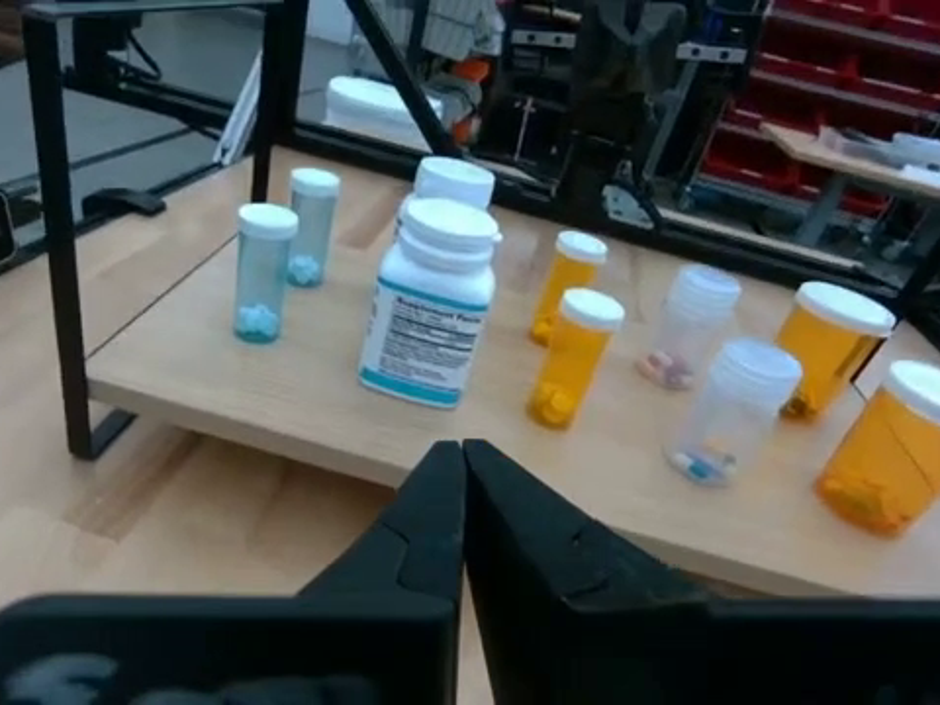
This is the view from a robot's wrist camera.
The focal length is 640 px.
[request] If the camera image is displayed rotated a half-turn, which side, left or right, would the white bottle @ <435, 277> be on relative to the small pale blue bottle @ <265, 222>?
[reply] left
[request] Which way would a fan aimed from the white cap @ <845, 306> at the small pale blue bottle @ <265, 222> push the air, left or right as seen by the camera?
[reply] left
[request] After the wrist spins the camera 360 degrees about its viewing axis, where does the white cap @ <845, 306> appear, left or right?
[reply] right
